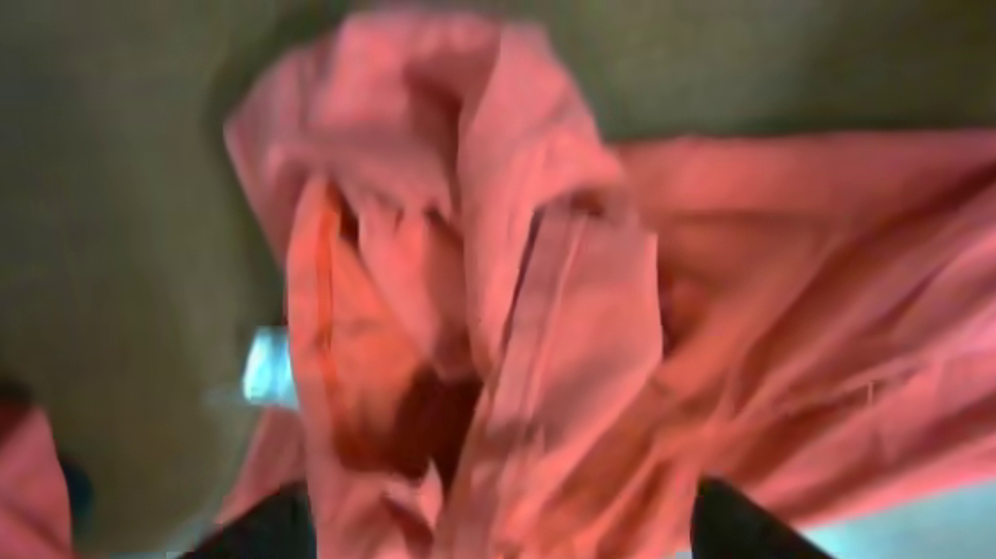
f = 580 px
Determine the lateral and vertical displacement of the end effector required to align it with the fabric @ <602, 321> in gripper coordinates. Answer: 4.0 centimetres to the right; 4.2 centimetres down
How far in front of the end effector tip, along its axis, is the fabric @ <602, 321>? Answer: 14.7 centimetres
